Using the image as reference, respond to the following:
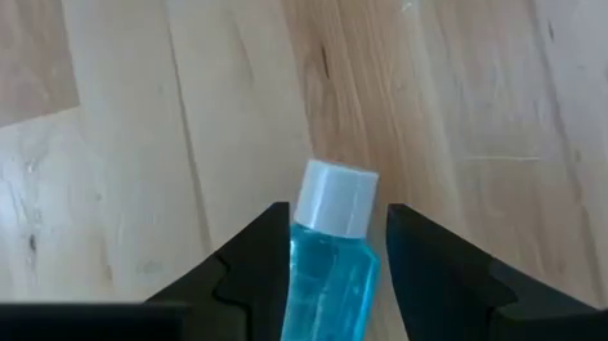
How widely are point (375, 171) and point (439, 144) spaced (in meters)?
0.022

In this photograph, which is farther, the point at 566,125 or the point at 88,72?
the point at 88,72

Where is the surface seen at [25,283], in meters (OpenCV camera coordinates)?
(-0.113, 0.046, 0.168)

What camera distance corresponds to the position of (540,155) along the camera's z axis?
127 millimetres

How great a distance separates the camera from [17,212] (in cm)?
16.7

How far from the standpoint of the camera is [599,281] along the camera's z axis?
0.413 feet

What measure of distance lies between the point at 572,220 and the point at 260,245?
10.0cm

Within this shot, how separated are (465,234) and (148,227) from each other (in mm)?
111

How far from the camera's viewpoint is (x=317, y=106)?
14.0cm

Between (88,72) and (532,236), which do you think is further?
(88,72)

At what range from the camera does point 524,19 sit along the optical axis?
0.125 meters

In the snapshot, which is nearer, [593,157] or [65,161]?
[593,157]

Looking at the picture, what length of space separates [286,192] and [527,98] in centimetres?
8.2

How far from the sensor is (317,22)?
139 millimetres

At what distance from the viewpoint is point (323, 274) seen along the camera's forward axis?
0.411ft

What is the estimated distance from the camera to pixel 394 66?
134mm

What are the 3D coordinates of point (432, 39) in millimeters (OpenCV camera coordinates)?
(41, -42, 131)
